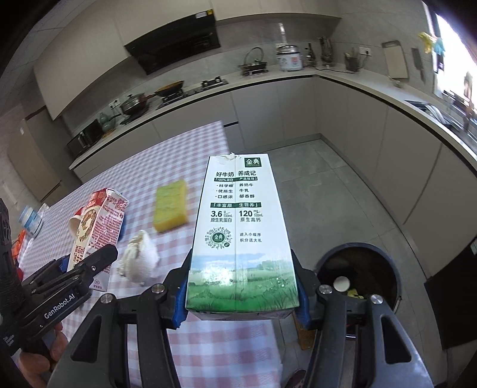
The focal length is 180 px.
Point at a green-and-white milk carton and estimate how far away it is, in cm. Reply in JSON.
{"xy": [241, 233], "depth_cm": 10.3}
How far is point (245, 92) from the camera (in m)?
1.422
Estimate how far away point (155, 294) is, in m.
0.070
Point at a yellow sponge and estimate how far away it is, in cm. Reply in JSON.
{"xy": [172, 204], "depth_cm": 29.8}
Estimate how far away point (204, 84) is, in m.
1.518
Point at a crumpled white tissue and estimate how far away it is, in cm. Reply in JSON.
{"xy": [139, 260], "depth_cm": 22.1}
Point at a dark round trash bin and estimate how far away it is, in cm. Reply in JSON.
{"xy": [361, 278], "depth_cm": 43.1}
